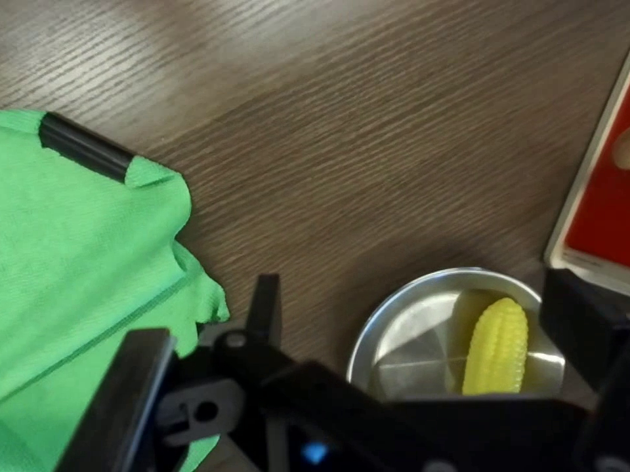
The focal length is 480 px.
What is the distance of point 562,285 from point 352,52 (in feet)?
0.637

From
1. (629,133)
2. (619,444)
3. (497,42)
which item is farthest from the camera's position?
(497,42)

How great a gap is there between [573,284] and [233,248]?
206 millimetres

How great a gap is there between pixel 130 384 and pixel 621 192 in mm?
271

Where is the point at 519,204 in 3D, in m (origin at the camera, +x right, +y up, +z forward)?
(0.133, 0.020, 0.307)

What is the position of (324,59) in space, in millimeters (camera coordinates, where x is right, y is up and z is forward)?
(6, 103, 282)

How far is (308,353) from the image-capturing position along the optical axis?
0.318m

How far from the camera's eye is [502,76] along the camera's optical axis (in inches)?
11.49

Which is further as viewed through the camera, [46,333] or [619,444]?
[46,333]

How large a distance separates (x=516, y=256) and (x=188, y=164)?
0.714ft

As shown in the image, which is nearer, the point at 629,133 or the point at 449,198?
the point at 629,133

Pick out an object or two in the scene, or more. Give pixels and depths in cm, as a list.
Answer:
- green cloth [44,263]: 29.2 cm
- silver pan [413,361]: 32.1 cm
- corn [497,343]: 29.6 cm

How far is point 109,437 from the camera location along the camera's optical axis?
0.267 ft

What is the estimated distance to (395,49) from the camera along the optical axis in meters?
0.284

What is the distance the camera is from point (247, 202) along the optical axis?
0.970 feet

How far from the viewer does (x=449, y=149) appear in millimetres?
298

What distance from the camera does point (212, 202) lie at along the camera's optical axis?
294 millimetres

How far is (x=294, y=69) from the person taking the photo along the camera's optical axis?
281 millimetres
